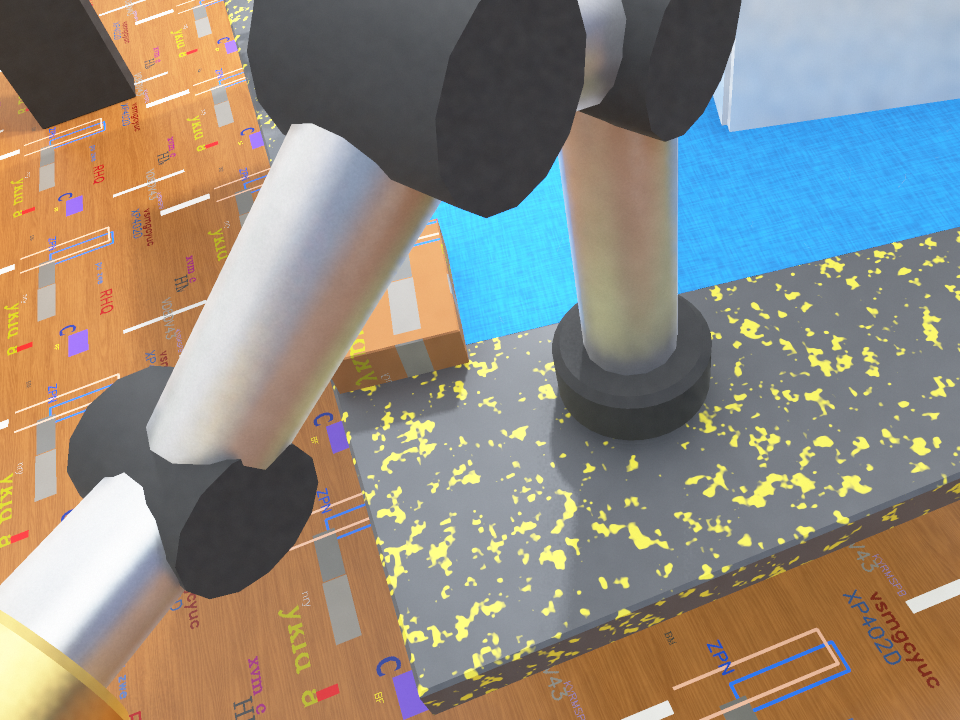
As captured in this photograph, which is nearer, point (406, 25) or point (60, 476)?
point (406, 25)

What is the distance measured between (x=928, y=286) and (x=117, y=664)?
1.309 feet

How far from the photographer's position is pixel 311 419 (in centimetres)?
122.1

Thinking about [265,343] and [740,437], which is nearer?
[265,343]

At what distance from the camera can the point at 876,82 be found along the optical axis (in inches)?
19.55

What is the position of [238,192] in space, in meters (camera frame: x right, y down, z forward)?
(-0.449, -0.311, 1.573)

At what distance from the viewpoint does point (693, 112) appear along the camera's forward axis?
0.275 meters

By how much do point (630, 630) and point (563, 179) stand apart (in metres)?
0.198

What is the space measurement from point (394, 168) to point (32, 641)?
0.154 metres

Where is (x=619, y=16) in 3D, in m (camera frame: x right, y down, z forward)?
(0.039, -0.096, 0.238)

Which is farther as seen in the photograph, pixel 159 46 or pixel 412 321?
pixel 159 46

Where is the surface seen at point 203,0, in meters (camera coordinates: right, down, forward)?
(-0.671, -0.872, 2.055)

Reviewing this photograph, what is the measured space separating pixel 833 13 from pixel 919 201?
11.3cm

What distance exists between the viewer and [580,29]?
20.4 centimetres

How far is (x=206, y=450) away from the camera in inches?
10.07

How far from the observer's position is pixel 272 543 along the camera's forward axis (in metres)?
0.290

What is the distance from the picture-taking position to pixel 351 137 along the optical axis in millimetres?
198

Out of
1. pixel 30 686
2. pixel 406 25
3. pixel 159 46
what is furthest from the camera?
pixel 159 46

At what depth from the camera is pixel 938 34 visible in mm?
472

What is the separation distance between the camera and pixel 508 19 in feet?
0.595

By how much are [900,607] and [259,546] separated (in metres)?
0.853

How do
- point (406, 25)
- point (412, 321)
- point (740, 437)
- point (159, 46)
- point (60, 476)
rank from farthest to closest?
point (159, 46) > point (60, 476) > point (412, 321) > point (740, 437) > point (406, 25)

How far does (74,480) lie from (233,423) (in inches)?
3.05
